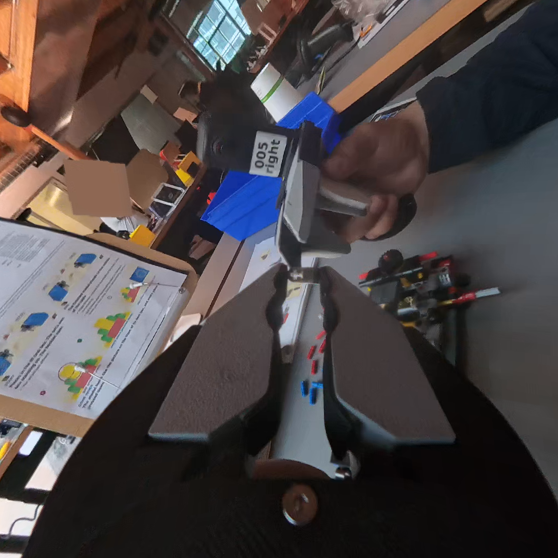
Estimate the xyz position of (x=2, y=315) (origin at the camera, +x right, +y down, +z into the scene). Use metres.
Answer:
(-0.436, 0.061, 0.514)

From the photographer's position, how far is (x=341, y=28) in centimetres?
72.2

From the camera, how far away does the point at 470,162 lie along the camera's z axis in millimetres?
313

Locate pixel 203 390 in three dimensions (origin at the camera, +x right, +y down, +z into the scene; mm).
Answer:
(-18, 28, 74)

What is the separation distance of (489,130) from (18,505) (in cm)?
380.4

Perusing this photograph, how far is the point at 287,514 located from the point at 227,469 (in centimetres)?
1.5

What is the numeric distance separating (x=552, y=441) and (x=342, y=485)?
0.17 meters

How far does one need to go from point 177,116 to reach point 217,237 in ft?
11.75

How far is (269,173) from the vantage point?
0.31m

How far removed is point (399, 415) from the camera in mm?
64

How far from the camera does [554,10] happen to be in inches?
9.34

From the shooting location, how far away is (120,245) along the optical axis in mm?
623

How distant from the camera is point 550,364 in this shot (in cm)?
16.3

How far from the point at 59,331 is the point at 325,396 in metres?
0.57

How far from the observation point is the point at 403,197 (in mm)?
267

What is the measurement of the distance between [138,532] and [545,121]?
0.39 m

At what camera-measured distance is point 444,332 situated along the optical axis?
0.707 feet

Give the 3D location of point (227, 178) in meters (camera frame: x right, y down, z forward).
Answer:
(-0.121, -0.243, 0.767)
